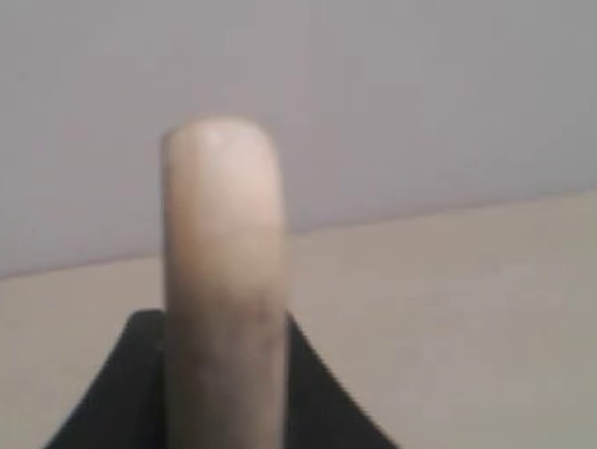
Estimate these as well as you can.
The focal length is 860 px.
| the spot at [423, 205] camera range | 463 millimetres |
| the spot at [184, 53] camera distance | 407 millimetres |
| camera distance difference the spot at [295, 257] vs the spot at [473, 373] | 82 millimetres |
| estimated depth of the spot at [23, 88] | 420 millimetres |
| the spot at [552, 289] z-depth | 408 millimetres |
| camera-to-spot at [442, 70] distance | 414 millimetres |
